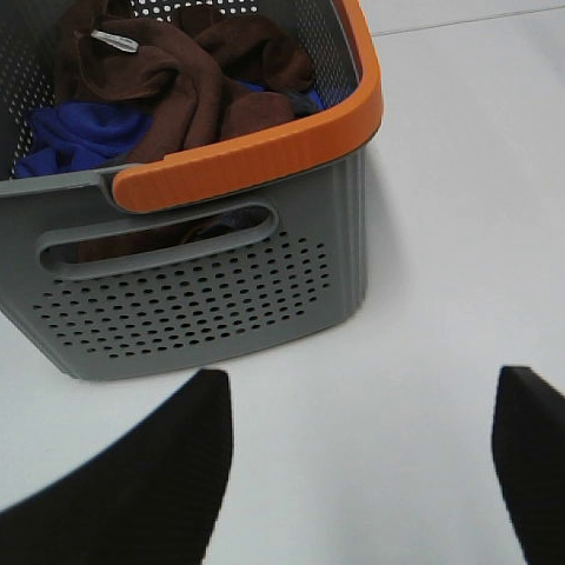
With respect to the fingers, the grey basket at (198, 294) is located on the left.
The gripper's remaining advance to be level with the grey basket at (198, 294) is 22cm.
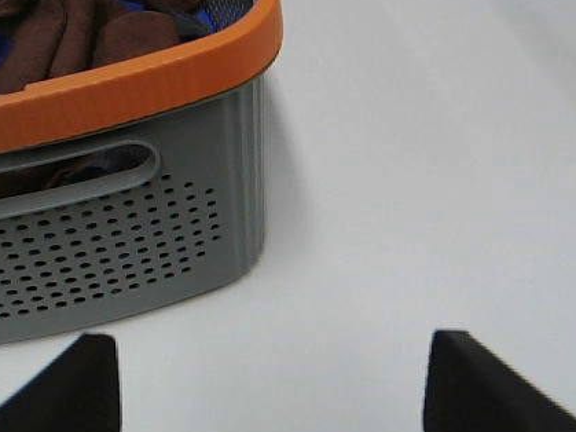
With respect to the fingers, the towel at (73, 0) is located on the left.
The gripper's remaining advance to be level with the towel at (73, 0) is 37cm.
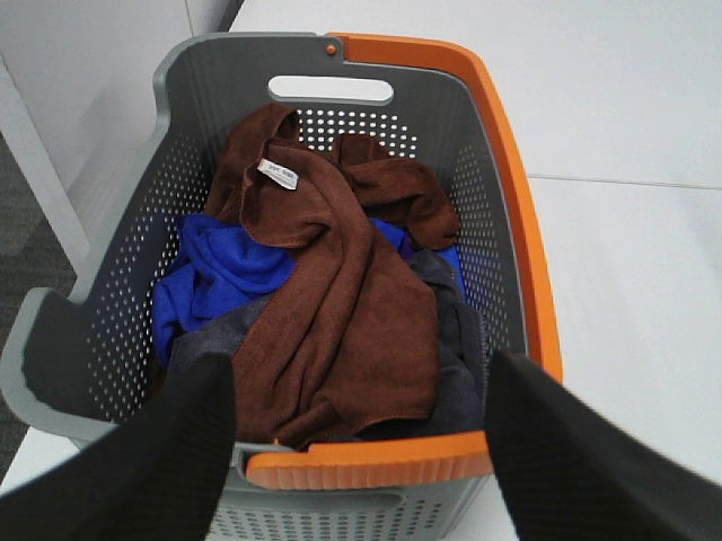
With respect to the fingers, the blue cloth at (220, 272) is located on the left.
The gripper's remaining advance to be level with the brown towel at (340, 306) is 25cm.
